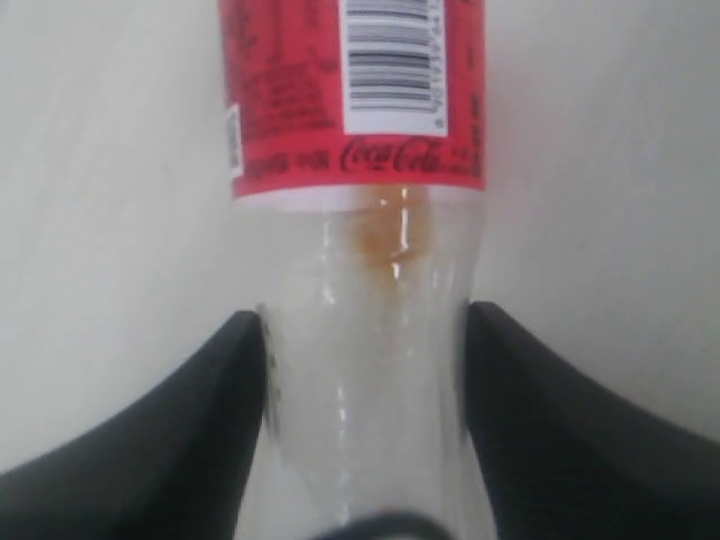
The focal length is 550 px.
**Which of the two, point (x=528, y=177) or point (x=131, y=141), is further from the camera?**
Point (x=131, y=141).

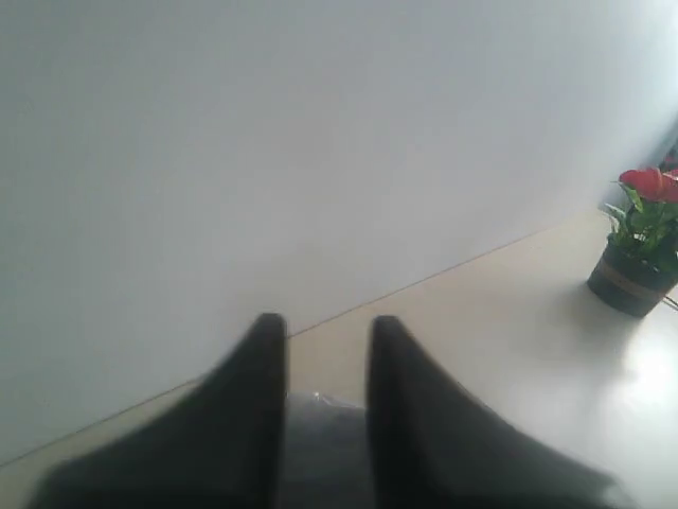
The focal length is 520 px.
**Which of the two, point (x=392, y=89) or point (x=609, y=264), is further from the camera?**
Point (x=609, y=264).

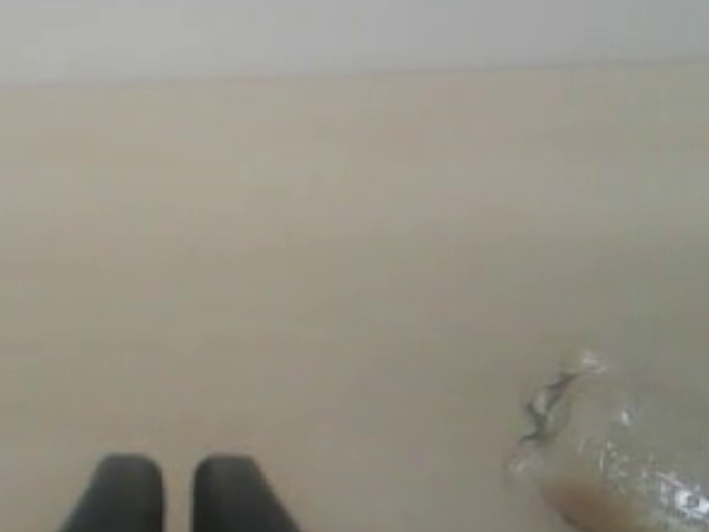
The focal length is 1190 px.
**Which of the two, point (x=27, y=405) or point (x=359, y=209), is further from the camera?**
Point (x=359, y=209).

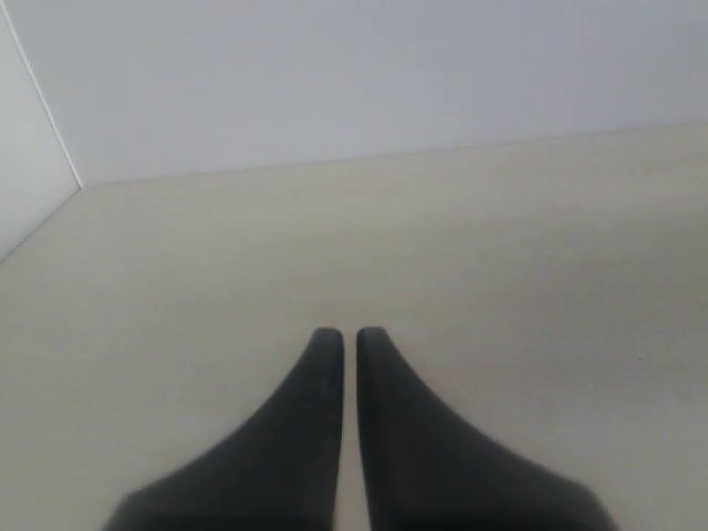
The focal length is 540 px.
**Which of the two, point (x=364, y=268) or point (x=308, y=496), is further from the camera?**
Point (x=364, y=268).

